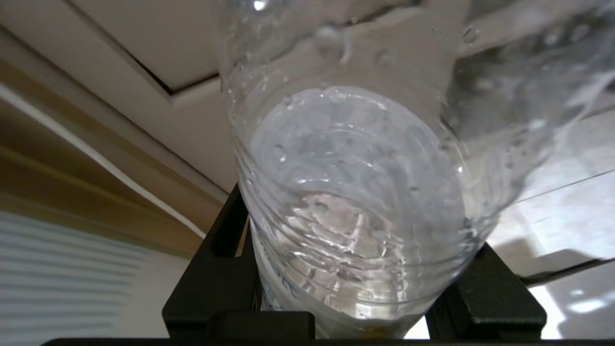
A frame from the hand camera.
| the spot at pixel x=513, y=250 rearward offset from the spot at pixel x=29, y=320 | 0.433 metres. |
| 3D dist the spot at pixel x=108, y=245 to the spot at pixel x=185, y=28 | 0.258 metres. |
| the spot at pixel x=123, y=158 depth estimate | 0.314 metres. |
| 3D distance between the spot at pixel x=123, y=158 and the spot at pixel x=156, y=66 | 0.100 metres. |
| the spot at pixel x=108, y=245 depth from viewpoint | 0.357 metres. |
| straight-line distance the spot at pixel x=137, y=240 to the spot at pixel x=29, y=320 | 0.145 metres. |
